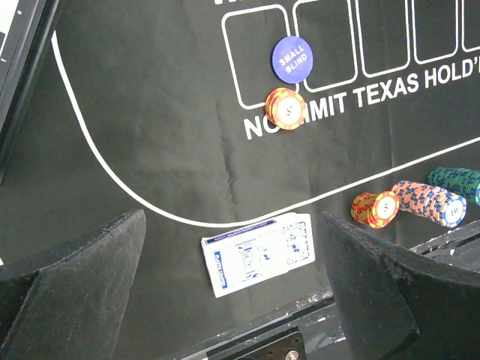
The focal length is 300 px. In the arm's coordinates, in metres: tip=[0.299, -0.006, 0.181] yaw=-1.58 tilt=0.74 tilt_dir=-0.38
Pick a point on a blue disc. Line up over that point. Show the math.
Blue disc: pixel (292, 56)
Going straight down, the gripper lands at: (182, 169)
Offset right in the image ≈ 0.118 m
Offset up in the image ≈ 0.117 m
Image right, in the arm's axes = (cos(yaw), sin(yaw)) = (cos(-1.58), sin(-1.58)) = (-0.009, -1.000)
Image up, in the arm's axes = (-sin(yaw), cos(yaw)) = (1.000, -0.009)
Move = offset right × image right + offset up × image up = 0.118 × (-0.009, -1.000) + 0.117 × (1.000, -0.009) = (0.116, -0.119) m
Target = tip + move = (0.299, -0.006) + (0.116, -0.119) = (0.415, -0.125) m
Distance to move = √(0.116² + (-0.119)²) = 0.166 m
Lined up before moving (within 0.02 m)? 0.166 ≥ 0.02, so no
